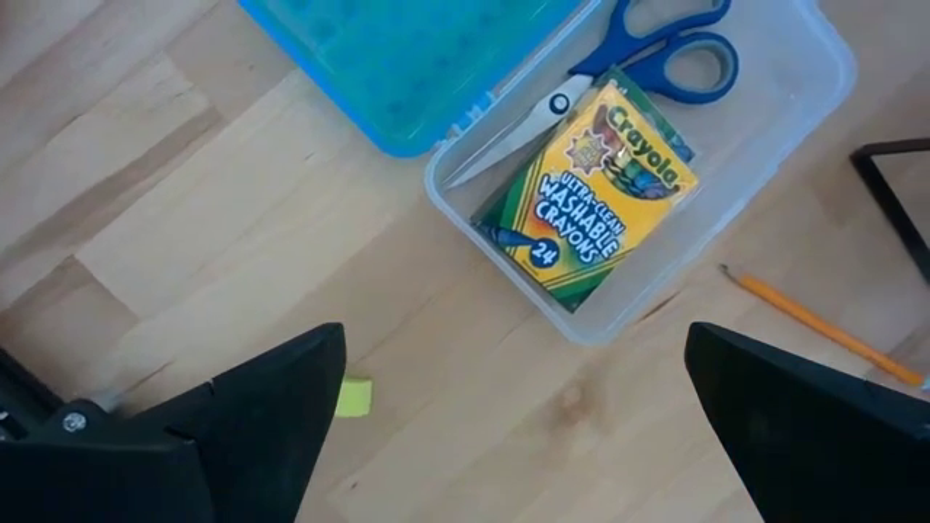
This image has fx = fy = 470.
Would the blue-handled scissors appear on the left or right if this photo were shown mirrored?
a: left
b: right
a
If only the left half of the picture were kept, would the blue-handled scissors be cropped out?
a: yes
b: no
a
